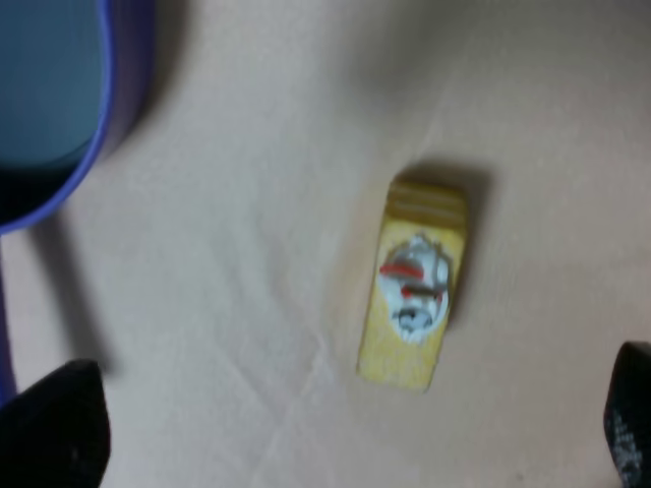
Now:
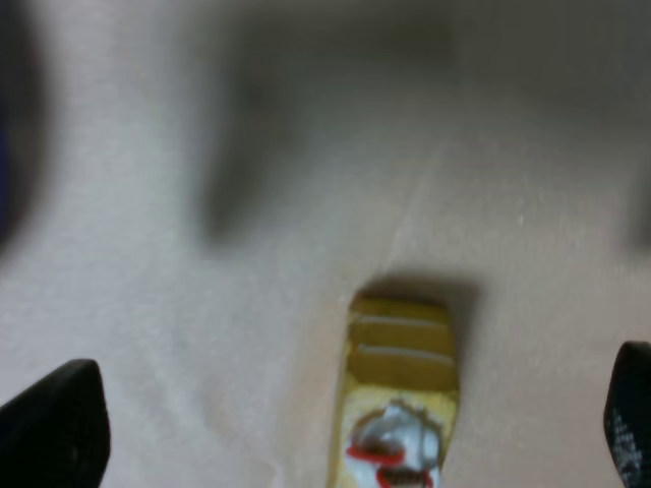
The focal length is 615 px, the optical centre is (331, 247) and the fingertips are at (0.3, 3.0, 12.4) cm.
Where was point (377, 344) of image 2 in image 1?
[409, 203]
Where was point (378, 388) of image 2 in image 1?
[406, 223]
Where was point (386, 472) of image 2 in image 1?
[408, 288]
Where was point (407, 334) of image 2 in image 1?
[431, 201]
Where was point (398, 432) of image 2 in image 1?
[419, 255]
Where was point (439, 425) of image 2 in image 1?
[450, 259]
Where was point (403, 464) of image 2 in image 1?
[421, 281]
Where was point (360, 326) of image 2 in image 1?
[396, 193]
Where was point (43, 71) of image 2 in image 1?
out of view
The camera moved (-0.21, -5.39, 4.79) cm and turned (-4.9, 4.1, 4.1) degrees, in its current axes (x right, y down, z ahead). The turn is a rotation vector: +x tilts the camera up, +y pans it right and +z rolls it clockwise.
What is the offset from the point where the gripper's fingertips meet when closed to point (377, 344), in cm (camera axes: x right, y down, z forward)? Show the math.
In image 1: (409, 203)
Lens distortion: small
Corrected for the turn = (409, 203) rotated by (4.9, -4.1, -4.1) degrees = (360, 146)
Parallax in y = 146 - 344 = -198 px
Pixels from centre = 146 - 247 = -101 px
Depth = (focal length × move down - pixels from centre × move ahead) / parallax = (615 × (-5.39) - (-101) × 4.79) / (-198) = (-3314.85 - (-483.79)) / (-198) = -2831.06 / (-198) = 14.3 cm
Right of the camera = (x - centre x) × depth / focal length = (377 - 331) × 14.3 / 615 = 1.1 cm
Down from the camera = (y - centre y) × depth / focal length = (344 - 247) × 14.3 / 615 = 2.3 cm
From the fingertips = (right, down, depth) - fingertips = (1.1, 2.3, 14.3) - (0.3, 3.0, 12.4) = (0.8, -0.7, 1.9) cm
Between the fingers? no
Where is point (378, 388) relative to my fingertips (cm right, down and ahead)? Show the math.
In image 1: (406, 223)
Lens distortion: small
Corrected for the turn = (406, 223) rotated by (4.9, -4.1, -4.1) degrees = (358, 167)
Parallax in y = 167 - 388 = -221 px
Pixels from centre = 167 - 247 = -80 px
Depth = (focal length × move down - pixels from centre × move ahead) / parallax = (615 × (-5.39) - (-80) × 4.79) / (-221) = (-3314.85 - (-383.2)) / (-221) = -2931.65 / (-221) = 13.3 cm
Right of the camera = (x - centre x) × depth / focal length = (378 - 331) × 13.3 / 615 = 1.0 cm
Down from the camera = (y - centre y) × depth / focal length = (388 - 247) × 13.3 / 615 = 3.0 cm
From the fingertips = (right, down, depth) - fingertips = (1.0, 3.0, 13.3) - (0.3, 3.0, 12.4) = (0.7, 0.0, 0.9) cm
Between the fingers? maybe
